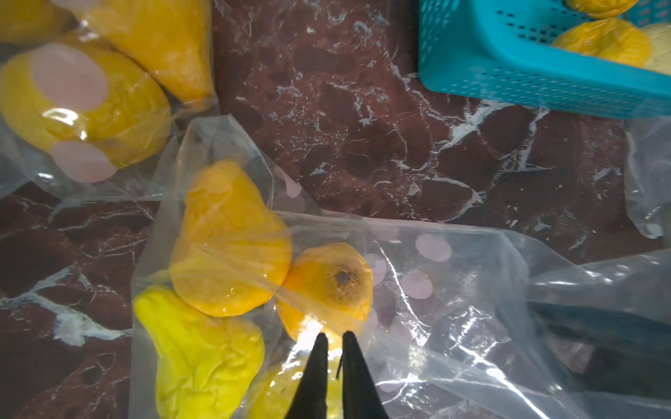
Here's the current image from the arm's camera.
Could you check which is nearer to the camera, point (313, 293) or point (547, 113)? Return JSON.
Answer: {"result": "point (313, 293)"}
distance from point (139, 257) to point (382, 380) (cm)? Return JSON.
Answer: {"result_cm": 22.4}
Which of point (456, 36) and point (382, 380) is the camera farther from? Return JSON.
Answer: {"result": "point (382, 380)"}
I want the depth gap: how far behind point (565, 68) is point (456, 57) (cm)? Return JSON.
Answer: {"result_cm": 3.2}
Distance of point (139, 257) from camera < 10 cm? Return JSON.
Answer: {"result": false}
